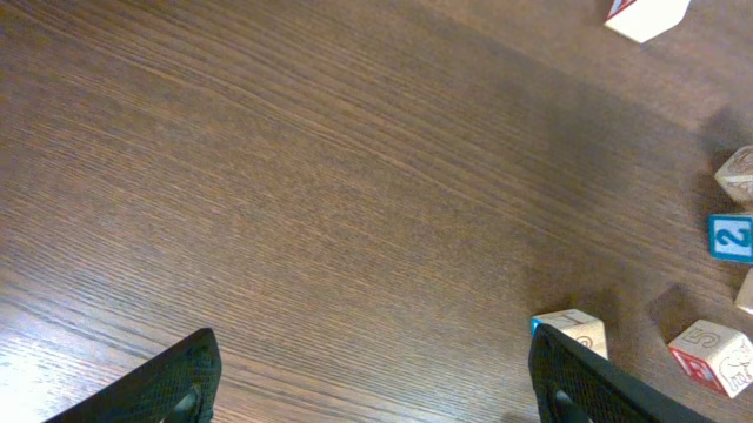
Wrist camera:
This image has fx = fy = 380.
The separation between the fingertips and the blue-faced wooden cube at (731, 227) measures 282 millimeters.
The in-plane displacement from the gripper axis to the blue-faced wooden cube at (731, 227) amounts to 234 millimeters right and 47 millimeters down.
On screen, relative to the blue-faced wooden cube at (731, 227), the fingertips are lower.
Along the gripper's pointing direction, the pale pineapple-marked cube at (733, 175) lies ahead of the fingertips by 168 millimeters.
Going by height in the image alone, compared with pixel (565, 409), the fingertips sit higher.
